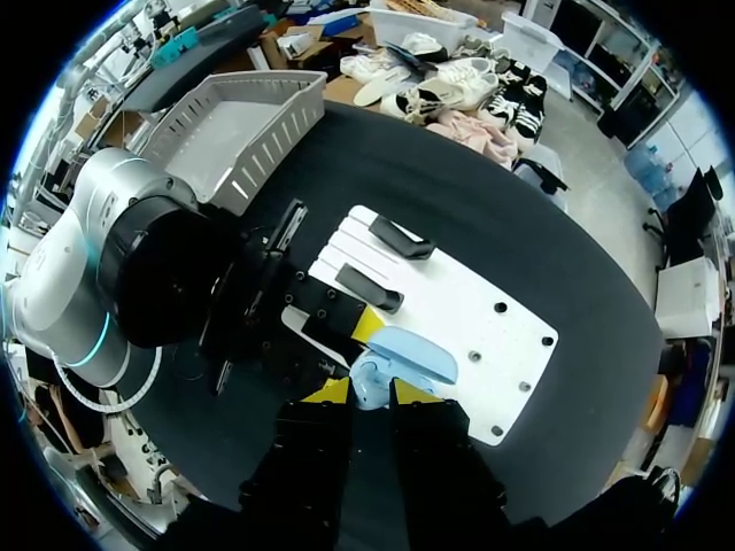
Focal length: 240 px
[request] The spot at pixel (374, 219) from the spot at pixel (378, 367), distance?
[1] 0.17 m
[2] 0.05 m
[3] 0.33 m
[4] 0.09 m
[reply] 1
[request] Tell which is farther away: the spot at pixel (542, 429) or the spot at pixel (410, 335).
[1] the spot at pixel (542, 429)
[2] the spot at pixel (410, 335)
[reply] 1
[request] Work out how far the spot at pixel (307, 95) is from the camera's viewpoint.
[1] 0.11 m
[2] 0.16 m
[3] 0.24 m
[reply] 3
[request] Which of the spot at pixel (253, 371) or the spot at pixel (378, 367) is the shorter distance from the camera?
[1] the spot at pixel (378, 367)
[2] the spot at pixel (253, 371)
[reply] 1
